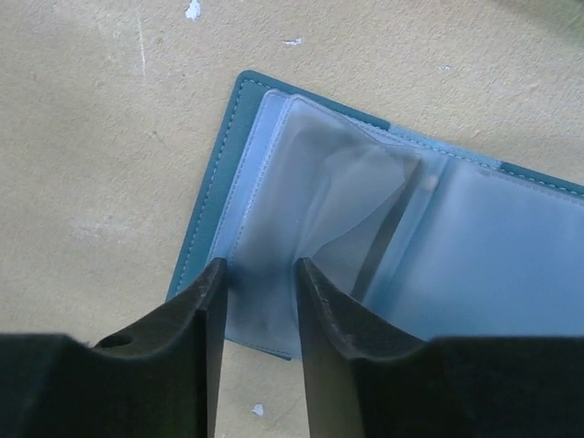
Q: For my depth test, please say which of the point at <434, 275> and the point at <153, 352> is the farther object.
A: My answer is the point at <434, 275>.
Q: Estimate the true distance between the point at <510, 203> and the point at <143, 62>.
A: It comes to 15 cm.
Q: how far is the point at <396, 302> from the point at <397, 260> in real life
A: Around 2 cm, point to point.
